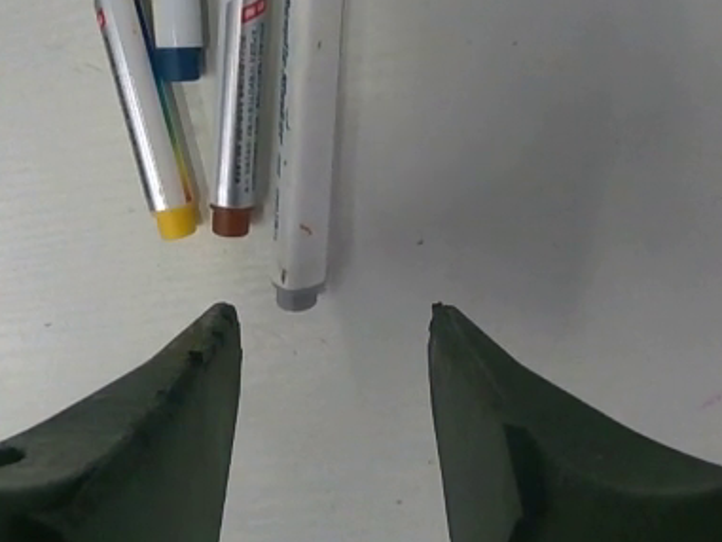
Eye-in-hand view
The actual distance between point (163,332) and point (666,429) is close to 12.7 centimeters.
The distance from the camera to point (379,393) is 18.8 centimeters.
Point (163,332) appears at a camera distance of 19.1 centimeters.
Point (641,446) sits 8.1 centimeters from the camera.
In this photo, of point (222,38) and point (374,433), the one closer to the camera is point (222,38).
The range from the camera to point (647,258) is 16.9 centimeters.
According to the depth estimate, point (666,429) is 18.1 centimeters from the camera.
